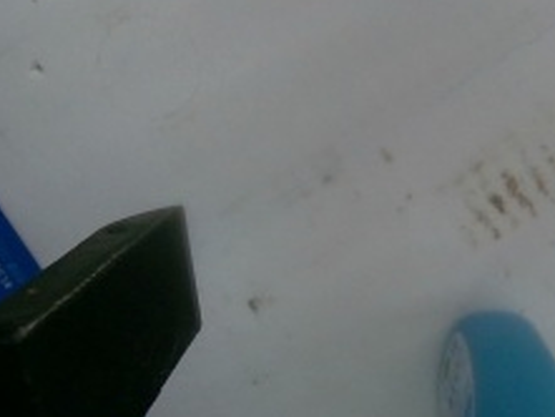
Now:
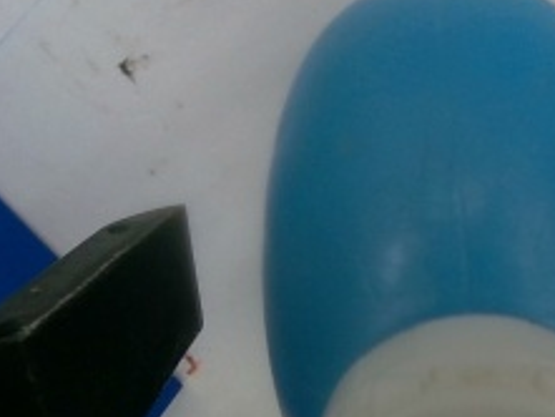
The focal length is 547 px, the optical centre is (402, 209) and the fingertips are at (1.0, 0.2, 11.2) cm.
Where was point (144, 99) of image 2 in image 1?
[261, 328]
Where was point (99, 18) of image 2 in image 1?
[240, 266]
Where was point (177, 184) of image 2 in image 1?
[272, 393]
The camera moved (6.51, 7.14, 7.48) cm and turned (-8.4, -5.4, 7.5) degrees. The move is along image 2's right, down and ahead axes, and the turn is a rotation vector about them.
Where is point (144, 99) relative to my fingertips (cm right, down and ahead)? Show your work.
Same point in image 1: (261, 328)
Lens distortion: small
Without the rotation = (261, 328) rotated by (8.4, 5.4, -7.5) degrees = (328, 258)
Shift in x = 328 − 144 = 184 px
Pixels from centre = 328 − 402 = -74 px
Depth = (focal length × move right − pixels from centre × move ahead) ÷ shift = (547 × 6.51 − (-74) × 7.48) ÷ 184 = (3560.97 − (-553.52)) ÷ 184 = 4114.49 ÷ 184 = 22.4 cm
Right of the camera = (x − centre x) × depth ÷ focal length = (144 − 402) × 22.4 ÷ 547 = -10.6 cm
Down from the camera = (y − centre y) × depth ÷ focal length = (99 − 209) × 22.4 ÷ 547 = -4.5 cm
Offset = (right, down, depth) − fingertips = (-10.6, -4.5, 22.4) − (1.0, 0.2, 11.2) = (-11.6, -4.7, 11.2) cm
Between the fingers? no
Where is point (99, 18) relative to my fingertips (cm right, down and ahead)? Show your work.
Same point in image 1: (240, 266)
Lens distortion: small
Without the rotation = (240, 266) rotated by (8.4, 5.4, -7.5) degrees = (299, 202)
Shift in x = 299 − 99 = 200 px
Pixels from centre = 299 − 402 = -103 px
Depth = (focal length × move right − pixels from centre × move ahead) ÷ shift = (547 × 6.51 − (-103) × 7.48) ÷ 200 = (3560.97 − (-770.44)) ÷ 200 = 4331.41 ÷ 200 = 21.7 cm
Right of the camera = (x − centre x) × depth ÷ focal length = (99 − 402) × 21.7 ÷ 547 = -12.0 cm
Down from the camera = (y − centre y) × depth ÷ focal length = (18 − 209) × 21.7 ÷ 547 = -7.6 cm
Offset = (right, down, depth) − fingertips = (-12.0, -7.6, 21.7) − (1.0, 0.2, 11.2) = (-13.0, -7.8, 10.5) cm
Between the fingers? no
